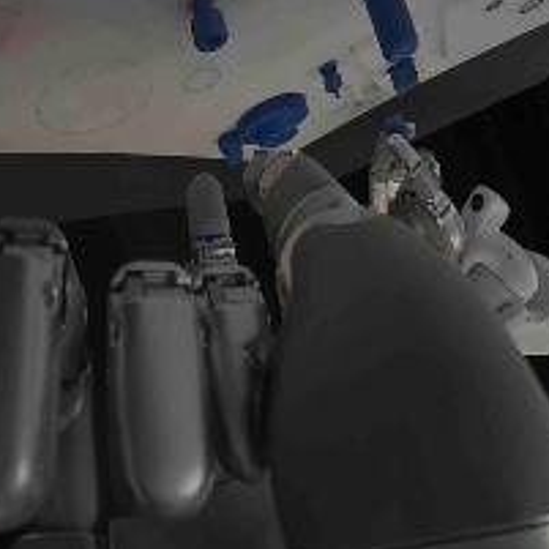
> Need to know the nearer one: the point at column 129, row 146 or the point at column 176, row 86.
the point at column 176, row 86
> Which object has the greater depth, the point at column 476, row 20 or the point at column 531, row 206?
the point at column 531, row 206
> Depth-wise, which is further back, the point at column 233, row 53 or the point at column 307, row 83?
the point at column 307, row 83
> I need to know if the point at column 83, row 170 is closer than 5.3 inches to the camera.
no
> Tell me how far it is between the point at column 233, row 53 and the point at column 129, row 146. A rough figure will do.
approx. 5 inches
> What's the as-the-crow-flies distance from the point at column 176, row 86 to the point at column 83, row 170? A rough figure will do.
approx. 4 inches
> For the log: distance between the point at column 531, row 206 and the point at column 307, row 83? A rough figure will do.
approx. 56 inches
